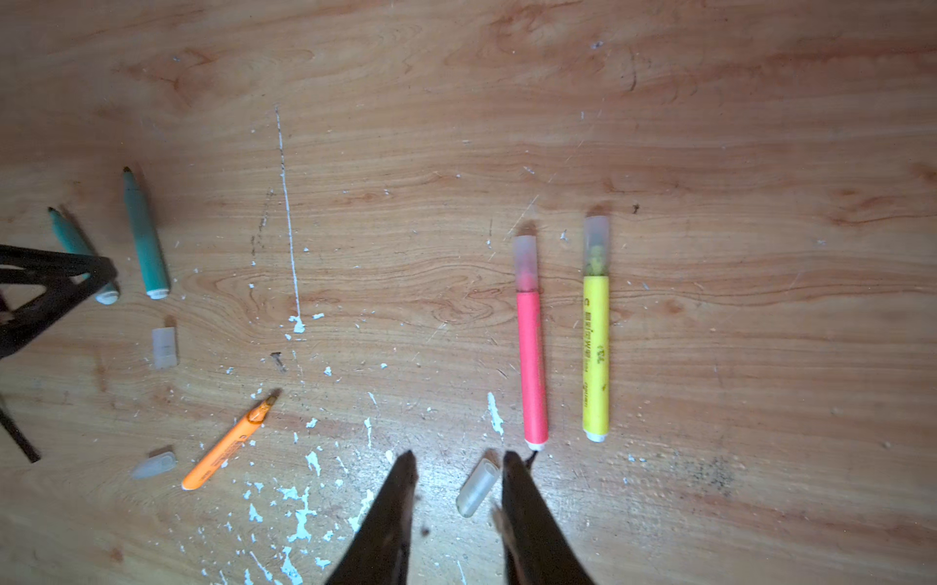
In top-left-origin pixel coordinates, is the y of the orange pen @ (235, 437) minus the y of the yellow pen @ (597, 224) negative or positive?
positive
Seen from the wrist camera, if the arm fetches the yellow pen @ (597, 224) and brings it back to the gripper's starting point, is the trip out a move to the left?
no
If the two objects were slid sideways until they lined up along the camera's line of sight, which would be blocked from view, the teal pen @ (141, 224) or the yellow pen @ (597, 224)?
the teal pen
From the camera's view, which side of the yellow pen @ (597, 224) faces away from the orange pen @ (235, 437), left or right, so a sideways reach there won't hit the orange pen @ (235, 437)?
right
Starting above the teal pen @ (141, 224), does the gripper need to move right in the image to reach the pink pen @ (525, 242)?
yes
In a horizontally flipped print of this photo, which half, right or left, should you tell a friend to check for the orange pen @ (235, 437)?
right
